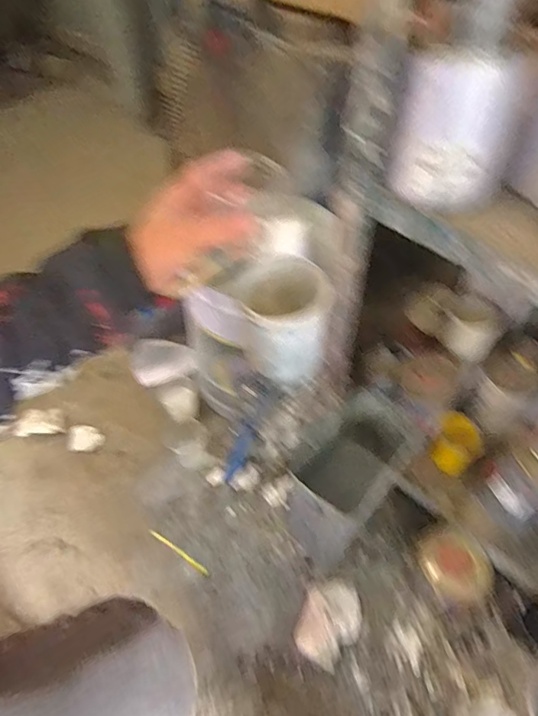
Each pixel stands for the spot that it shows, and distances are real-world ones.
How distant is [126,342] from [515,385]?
734 mm

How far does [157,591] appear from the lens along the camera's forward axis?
0.746 meters

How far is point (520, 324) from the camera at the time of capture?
0.753 metres

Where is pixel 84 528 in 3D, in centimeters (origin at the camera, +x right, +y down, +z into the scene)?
(-31.1, 28.8, 80.6)

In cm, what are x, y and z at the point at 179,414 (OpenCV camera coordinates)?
(-16.9, 10.8, 90.8)

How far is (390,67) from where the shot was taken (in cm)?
39.9

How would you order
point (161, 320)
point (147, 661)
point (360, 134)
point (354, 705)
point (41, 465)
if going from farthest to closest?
point (161, 320) → point (41, 465) → point (354, 705) → point (360, 134) → point (147, 661)

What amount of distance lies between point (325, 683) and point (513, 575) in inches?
12.43

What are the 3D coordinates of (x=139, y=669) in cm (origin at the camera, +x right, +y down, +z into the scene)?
(-9.6, 23.0, 35.4)

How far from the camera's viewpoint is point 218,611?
72.4cm

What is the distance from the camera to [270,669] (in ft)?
2.249

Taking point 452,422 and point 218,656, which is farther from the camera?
point 452,422

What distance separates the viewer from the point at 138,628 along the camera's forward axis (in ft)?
1.256

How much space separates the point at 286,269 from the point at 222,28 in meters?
0.448

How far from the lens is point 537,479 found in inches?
26.40

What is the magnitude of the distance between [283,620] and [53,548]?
392 mm

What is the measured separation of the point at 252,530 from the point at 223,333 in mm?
331

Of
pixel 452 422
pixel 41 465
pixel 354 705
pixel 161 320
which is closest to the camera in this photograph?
pixel 354 705

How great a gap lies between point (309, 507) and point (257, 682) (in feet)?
0.925

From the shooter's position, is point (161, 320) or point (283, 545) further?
point (161, 320)

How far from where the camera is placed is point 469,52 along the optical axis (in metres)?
0.368

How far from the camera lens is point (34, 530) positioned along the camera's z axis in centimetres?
80.5

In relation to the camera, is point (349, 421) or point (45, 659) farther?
point (349, 421)
